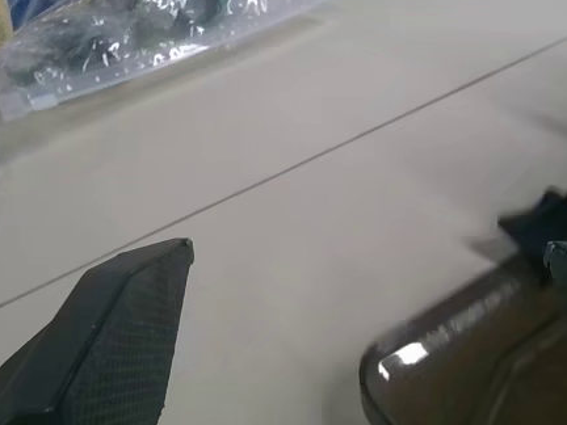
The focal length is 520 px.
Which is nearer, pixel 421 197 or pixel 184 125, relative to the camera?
pixel 421 197

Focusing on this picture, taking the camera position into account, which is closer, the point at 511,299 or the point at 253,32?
the point at 511,299

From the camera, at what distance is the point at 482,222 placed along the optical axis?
0.204 meters

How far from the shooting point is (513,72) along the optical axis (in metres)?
0.301

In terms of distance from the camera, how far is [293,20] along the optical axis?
1.335 feet

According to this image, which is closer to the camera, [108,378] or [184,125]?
[108,378]

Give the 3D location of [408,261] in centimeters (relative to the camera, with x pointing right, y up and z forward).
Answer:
(4.8, -1.9, 19.4)

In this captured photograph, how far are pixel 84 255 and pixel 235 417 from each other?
10.9 cm

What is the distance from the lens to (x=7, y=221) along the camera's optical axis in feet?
0.827

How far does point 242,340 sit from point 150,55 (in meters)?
0.217

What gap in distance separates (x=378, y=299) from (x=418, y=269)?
2.1 centimetres

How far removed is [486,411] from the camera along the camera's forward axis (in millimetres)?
143

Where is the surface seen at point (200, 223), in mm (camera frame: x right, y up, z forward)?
(-37, -5, 232)

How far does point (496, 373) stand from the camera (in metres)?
0.150

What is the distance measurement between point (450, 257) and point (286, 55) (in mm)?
218

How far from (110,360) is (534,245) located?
0.162 m

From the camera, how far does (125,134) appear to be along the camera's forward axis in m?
0.304

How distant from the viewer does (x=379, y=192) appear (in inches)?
9.05

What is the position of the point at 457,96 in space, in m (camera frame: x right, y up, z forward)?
(0.098, 0.066, 0.287)

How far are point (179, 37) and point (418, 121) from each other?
0.556 feet

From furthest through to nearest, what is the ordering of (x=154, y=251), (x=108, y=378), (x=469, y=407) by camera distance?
(x=469, y=407) > (x=154, y=251) > (x=108, y=378)

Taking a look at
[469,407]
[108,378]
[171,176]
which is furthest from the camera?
[171,176]

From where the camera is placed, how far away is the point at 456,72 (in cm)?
30.8
